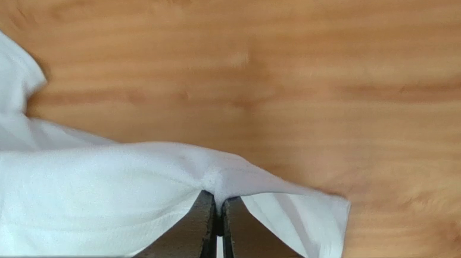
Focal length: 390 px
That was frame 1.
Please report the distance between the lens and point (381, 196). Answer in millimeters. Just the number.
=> 359
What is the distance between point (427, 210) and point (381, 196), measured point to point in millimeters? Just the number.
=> 42
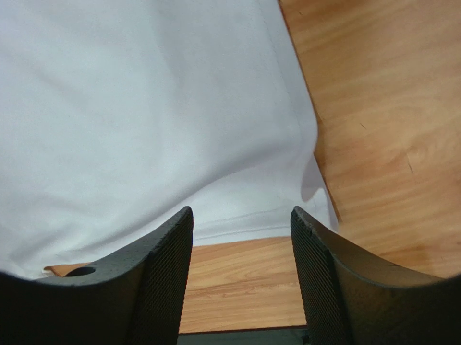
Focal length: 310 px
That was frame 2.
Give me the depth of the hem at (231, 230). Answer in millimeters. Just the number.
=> 264
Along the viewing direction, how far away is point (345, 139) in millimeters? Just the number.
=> 192
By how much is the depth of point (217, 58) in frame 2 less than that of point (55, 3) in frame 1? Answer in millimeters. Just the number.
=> 220
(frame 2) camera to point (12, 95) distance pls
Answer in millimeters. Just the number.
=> 263
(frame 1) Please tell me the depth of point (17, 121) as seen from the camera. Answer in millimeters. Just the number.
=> 401
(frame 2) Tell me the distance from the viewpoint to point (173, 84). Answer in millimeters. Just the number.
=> 210
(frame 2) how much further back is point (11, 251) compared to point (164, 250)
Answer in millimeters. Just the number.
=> 313
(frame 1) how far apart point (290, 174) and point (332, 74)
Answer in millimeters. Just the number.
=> 104
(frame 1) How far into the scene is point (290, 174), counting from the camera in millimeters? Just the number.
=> 371
